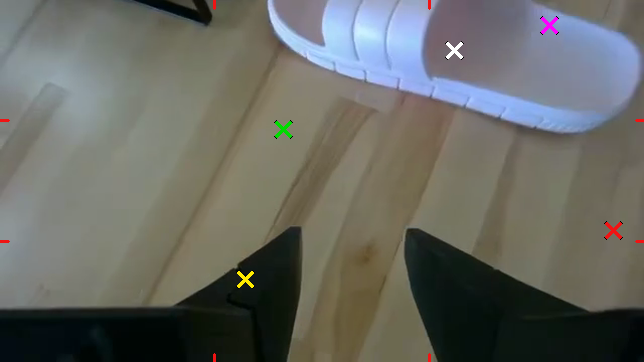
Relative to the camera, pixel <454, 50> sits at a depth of 0.23 m.
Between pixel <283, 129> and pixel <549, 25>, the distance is 0.21 m.
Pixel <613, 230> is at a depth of 0.22 m.
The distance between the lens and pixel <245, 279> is 0.07 m.
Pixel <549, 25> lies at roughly 0.23 m from the camera.
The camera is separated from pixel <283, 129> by 0.24 m.
